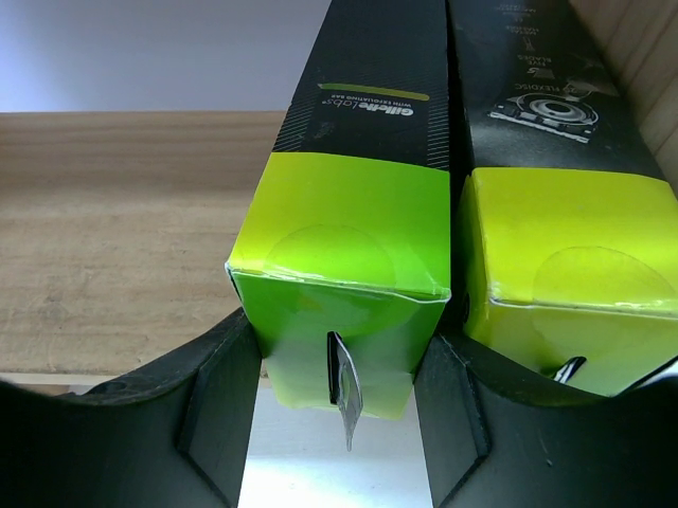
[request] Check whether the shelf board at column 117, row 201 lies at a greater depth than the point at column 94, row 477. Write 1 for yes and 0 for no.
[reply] 1
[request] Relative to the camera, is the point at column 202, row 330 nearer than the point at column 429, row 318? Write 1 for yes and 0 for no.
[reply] 0
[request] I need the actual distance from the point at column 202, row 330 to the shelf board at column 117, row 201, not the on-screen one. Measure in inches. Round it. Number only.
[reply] 4
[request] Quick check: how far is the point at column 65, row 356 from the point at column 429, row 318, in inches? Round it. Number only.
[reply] 7
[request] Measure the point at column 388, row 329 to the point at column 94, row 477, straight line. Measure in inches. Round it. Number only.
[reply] 3
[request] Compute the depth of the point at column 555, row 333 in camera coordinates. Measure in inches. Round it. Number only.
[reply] 4
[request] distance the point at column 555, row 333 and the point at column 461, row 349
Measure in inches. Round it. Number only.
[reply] 1
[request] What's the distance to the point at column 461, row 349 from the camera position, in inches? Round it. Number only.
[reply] 4
